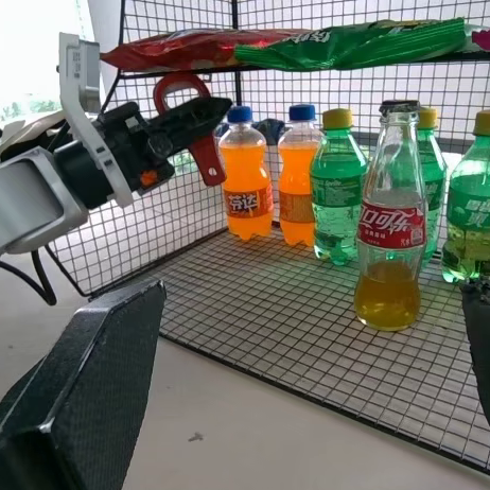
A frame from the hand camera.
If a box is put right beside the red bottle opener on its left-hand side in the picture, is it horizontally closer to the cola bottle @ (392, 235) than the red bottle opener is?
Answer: No
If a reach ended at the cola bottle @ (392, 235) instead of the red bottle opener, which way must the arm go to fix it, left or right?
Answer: Left
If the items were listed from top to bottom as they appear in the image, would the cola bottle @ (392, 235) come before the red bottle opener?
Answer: No
